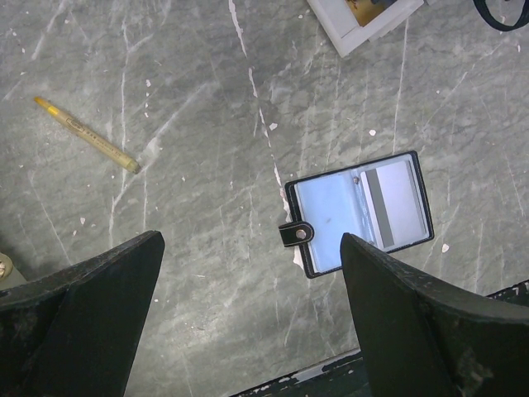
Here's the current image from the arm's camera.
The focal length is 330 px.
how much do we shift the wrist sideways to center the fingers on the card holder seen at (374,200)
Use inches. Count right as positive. +4.5
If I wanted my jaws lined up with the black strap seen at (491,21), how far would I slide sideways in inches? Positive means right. +10.6
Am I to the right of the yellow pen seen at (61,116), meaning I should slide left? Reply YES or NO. YES
